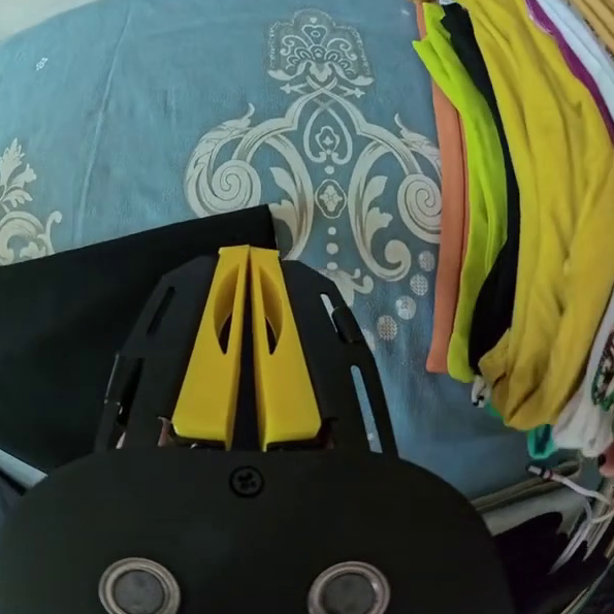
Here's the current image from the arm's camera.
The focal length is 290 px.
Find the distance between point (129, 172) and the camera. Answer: around 24.0 centimeters
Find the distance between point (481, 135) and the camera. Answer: around 18.5 centimeters
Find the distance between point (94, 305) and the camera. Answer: around 23.7 centimeters
